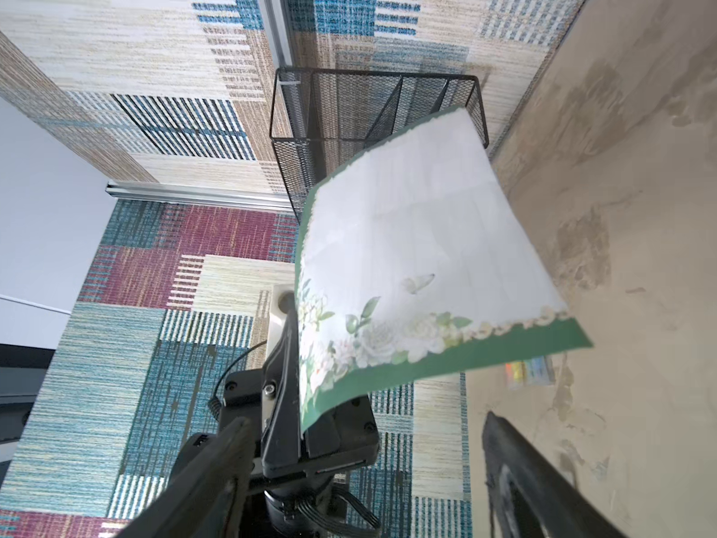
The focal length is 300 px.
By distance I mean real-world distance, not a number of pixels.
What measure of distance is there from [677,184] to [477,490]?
0.54 m

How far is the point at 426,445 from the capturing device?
0.67 meters

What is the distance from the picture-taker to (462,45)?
17.15 inches

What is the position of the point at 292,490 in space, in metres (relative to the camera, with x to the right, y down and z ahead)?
(-0.042, 0.132, 0.195)

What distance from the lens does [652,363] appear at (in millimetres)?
233

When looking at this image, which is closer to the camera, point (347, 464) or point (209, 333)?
point (347, 464)

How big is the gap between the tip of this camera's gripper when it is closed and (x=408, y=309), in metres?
0.04

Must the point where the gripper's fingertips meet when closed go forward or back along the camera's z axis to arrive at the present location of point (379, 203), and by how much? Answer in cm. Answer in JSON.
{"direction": "forward", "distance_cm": 5.6}

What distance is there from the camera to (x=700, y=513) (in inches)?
7.67

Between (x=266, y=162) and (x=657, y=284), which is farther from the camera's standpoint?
(x=266, y=162)

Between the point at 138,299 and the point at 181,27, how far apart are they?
0.58 meters

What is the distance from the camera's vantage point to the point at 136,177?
0.80m

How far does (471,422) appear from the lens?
1.952 feet

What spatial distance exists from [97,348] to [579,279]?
0.95 metres

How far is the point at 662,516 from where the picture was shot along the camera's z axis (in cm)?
22.0

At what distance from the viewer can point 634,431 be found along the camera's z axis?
0.24 m

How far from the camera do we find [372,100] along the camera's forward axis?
53.0 centimetres

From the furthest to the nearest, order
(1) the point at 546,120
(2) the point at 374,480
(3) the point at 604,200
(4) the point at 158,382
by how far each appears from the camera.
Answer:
(4) the point at 158,382, (2) the point at 374,480, (1) the point at 546,120, (3) the point at 604,200

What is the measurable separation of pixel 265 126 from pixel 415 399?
64.1 cm

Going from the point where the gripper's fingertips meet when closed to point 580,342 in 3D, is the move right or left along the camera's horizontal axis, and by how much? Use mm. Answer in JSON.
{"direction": "right", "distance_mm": 53}

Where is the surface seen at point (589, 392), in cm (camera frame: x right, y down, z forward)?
(23.2, 11.6, 29.6)

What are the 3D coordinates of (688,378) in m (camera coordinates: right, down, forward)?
(0.235, 0.072, 0.206)

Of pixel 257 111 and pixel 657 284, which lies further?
pixel 257 111

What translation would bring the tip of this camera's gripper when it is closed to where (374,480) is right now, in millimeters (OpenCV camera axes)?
(33, 370, 552)

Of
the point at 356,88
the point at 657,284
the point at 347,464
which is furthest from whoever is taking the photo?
the point at 356,88

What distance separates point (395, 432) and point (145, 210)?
0.84 meters
